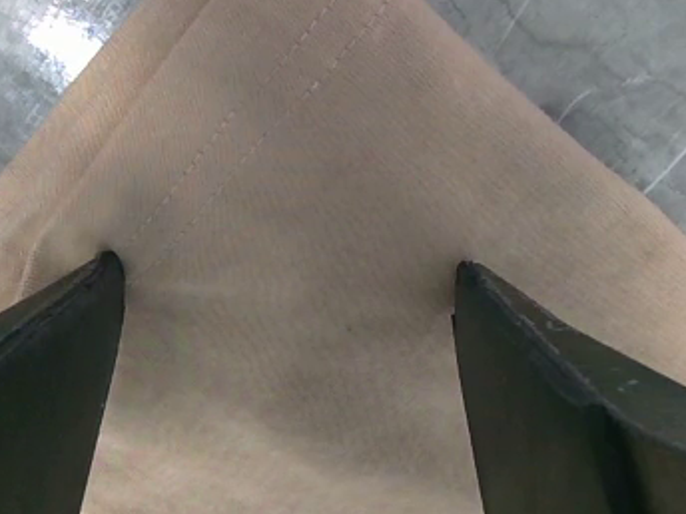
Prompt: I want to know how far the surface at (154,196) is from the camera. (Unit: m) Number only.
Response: 0.150

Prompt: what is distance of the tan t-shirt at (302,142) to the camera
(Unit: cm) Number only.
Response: 14.6

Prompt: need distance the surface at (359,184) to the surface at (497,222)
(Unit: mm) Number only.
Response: 28

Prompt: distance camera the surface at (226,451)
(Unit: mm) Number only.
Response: 176

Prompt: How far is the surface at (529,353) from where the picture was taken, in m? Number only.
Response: 0.101

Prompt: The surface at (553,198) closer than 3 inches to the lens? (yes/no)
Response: no

